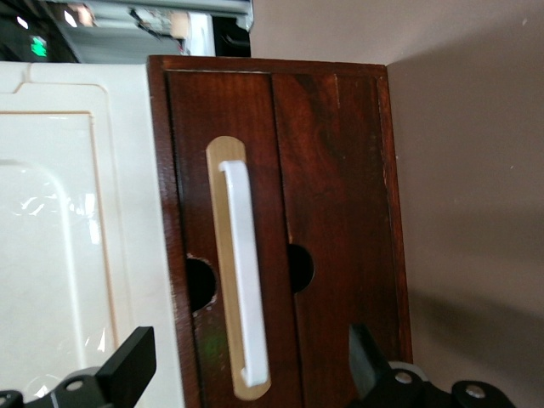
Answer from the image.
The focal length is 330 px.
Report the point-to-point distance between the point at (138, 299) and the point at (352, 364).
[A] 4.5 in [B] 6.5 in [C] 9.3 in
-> B
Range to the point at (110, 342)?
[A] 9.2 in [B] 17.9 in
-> A
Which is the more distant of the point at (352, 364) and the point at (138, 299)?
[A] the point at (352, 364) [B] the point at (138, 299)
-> B
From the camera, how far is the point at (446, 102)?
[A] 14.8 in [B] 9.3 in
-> B
